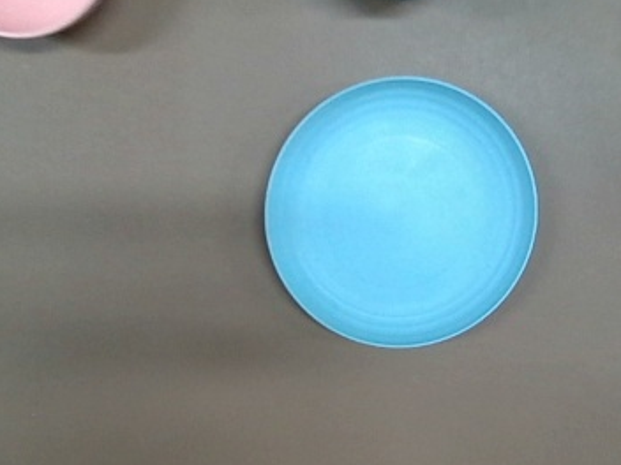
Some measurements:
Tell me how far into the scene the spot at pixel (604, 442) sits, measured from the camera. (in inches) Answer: 21.2 inches
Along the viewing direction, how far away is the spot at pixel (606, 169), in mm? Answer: 512 millimetres
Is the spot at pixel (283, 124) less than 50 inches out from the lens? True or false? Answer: True
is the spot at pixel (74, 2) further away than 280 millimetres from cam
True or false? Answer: True
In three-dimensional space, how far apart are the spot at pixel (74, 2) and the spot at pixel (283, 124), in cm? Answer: 16.9 centimetres
